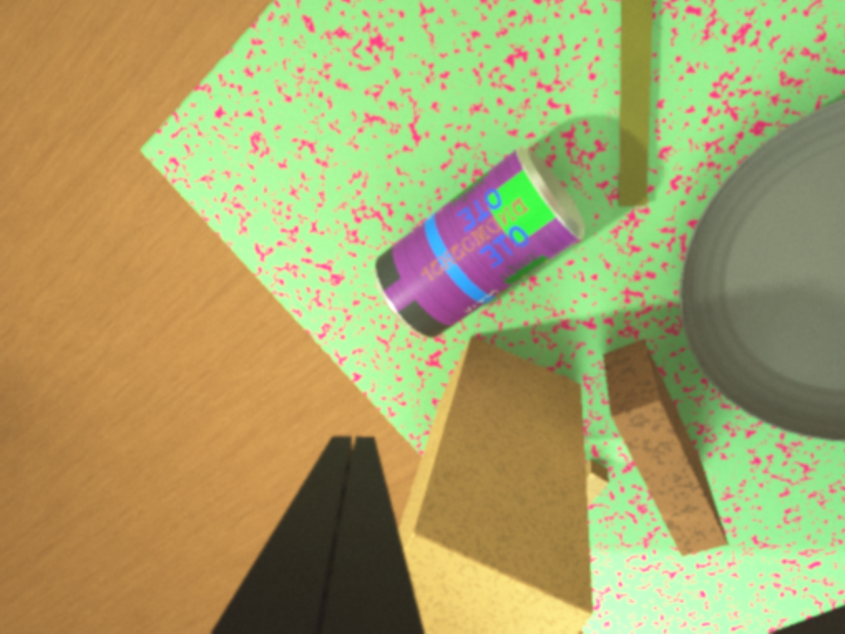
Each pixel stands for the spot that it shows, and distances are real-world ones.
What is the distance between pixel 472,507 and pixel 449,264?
Roughly 14 cm

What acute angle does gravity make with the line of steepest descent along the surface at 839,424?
Roughly 60 degrees

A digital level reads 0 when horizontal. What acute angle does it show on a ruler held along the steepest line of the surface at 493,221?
Roughly 20 degrees

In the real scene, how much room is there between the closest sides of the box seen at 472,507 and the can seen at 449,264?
Roughly 2 cm

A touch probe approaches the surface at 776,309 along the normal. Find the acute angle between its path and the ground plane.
Roughly 90 degrees

